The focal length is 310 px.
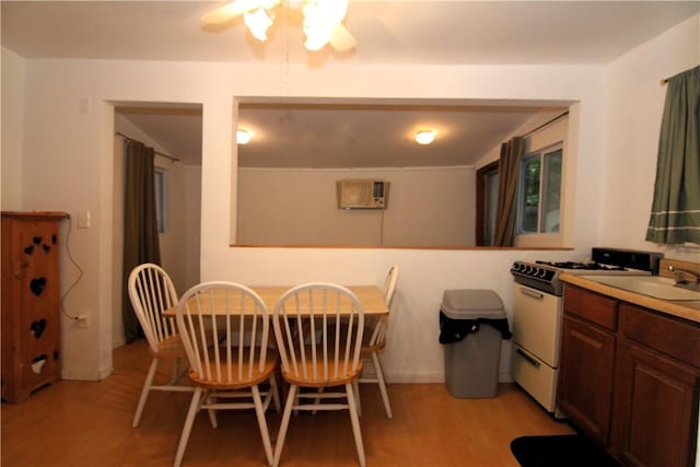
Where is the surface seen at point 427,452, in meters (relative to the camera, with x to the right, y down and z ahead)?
(0.39, 1.11, 1.60)

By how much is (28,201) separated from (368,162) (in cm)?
333

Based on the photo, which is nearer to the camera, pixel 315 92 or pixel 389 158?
pixel 315 92

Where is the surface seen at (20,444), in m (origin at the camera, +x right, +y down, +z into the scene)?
(-1.69, 1.08, 1.61)

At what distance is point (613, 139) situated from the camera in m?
2.16

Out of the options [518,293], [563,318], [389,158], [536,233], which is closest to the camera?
[563,318]

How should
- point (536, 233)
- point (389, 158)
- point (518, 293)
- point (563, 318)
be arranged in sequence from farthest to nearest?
1. point (389, 158)
2. point (536, 233)
3. point (518, 293)
4. point (563, 318)

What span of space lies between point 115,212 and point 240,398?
7.02 feet

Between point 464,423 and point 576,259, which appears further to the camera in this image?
point 576,259

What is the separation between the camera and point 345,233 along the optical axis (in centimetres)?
461

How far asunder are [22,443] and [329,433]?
1581 millimetres

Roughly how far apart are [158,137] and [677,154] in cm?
431

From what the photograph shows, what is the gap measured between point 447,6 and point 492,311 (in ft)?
5.82

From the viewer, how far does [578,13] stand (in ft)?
5.52

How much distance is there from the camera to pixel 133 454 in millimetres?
1574

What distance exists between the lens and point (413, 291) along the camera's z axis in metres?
2.28

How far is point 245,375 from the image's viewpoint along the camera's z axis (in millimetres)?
1500

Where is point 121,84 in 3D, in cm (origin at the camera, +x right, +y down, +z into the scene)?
(-160, -105, 221)

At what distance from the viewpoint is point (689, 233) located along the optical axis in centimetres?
164

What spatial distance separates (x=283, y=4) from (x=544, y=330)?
2369mm

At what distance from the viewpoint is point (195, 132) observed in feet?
11.1

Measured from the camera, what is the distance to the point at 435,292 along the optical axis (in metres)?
2.28

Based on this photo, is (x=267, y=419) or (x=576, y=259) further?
(x=576, y=259)
